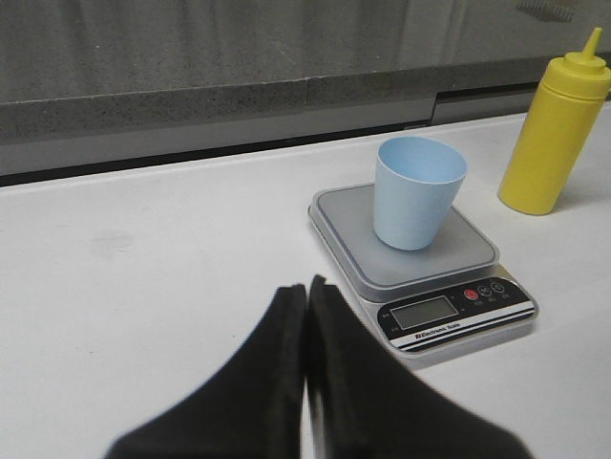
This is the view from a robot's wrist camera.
Pushing the bottle at (571, 93) leftward: does that bring it nearer the image centre?
Answer: yes
Suppose the image is mirrored top-to-bottom; is the bottle at (571, 93) then positioned higher in it than the cup?
Answer: no
If a spotlight sweeping sideways lit the cup first and then the bottle at (571, 93), which way was it moving, right or left?
Answer: right
If y grows downward from the top of the photo, does the cup have a bigger y than the bottle at (571, 93)?
Answer: yes
